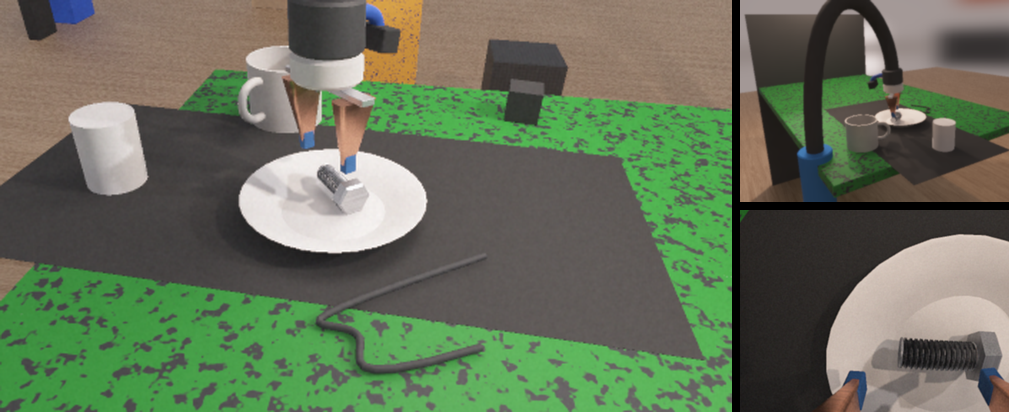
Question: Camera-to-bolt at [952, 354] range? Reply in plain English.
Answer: 11.6 centimeters, roughly.

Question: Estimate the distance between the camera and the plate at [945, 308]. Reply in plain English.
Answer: The plate at [945, 308] sits about 13.1 centimeters away.

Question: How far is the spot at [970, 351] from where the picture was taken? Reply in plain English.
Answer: I'd say 11.5 centimeters.

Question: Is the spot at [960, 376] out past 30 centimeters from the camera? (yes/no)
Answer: No.

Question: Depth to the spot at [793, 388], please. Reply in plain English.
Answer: Its depth is about 16.7 centimeters.

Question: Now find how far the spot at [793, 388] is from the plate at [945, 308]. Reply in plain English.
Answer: About 14.0 centimeters apart.

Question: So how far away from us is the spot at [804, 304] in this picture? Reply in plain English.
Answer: Estimated at 14.3 centimeters.

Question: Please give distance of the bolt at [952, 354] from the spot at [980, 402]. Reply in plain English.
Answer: Approximately 7.7 centimeters.

